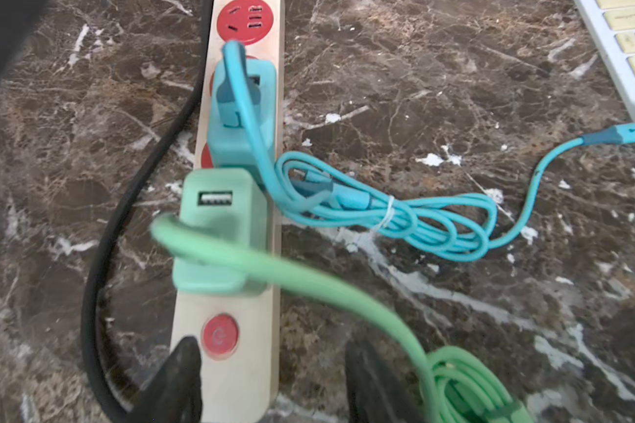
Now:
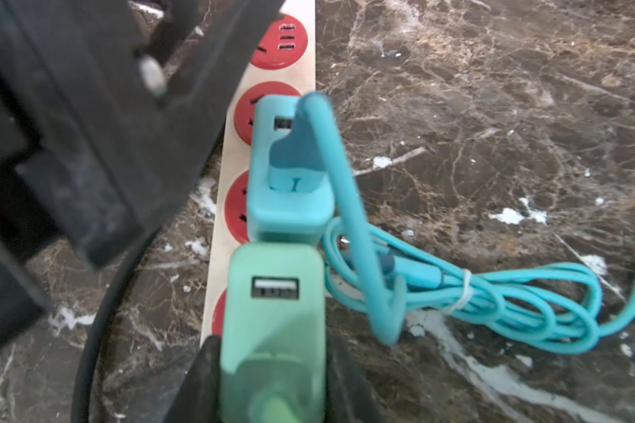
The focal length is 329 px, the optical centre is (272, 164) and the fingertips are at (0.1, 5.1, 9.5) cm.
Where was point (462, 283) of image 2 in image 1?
[386, 206]
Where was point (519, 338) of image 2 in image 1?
[429, 250]
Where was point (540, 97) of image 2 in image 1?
[466, 65]
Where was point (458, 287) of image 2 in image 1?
[383, 209]
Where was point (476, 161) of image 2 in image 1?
[409, 117]
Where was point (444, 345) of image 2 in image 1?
[372, 258]
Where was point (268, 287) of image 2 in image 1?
[211, 199]
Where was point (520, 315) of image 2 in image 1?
[431, 232]
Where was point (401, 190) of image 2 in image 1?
[347, 140]
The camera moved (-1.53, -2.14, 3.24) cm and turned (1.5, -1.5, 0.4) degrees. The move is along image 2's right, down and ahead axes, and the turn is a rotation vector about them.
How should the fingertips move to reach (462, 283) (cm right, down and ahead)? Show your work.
Same point in image 1: (386, 206)
Lens distortion: small
Without the rotation = (386, 206) rotated by (-1.5, 1.5, -0.4) degrees = (397, 214)
Disparity in y = 214 - 283 = -69 px
Pixels from centre = 214 - 164 = 50 px
Depth = (focal length · move down - pixels from centre · move ahead) / disparity = (329 · (-2.14) - 50 · 3.24) / (-69) = (-704.06 - 162) / (-69) = -866.06 / (-69) = 12.6 cm
Right of the camera ≈ 7.3 cm
Down from the camera ≈ 4.2 cm
Offset = (right, down, depth) - fingertips = (7.3, 4.2, 12.6) - (0.1, 5.1, 9.5) = (7.2, -0.9, 3.1) cm
Between the fingers? no
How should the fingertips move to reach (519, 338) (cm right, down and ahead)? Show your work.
Same point in image 1: (429, 250)
Lens distortion: small
Without the rotation = (429, 250) rotated by (-1.5, 1.5, -0.4) degrees = (442, 259)
Disparity in y = 259 - 338 = -79 px
Pixels from centre = 259 - 164 = 95 px
Depth = (focal length · move down - pixels from centre · move ahead) / disparity = (329 · (-2.14) - 95 · 3.24) / (-79) = (-704.06 - 307.8) / (-79) = -1011.86 / (-79) = 12.8 cm
Right of the camera ≈ 9.7 cm
Down from the camera ≈ 6.3 cm
Offset = (right, down, depth) - fingertips = (9.7, 6.3, 12.8) - (0.1, 5.1, 9.5) = (9.6, 1.2, 3.3) cm
Between the fingers? no
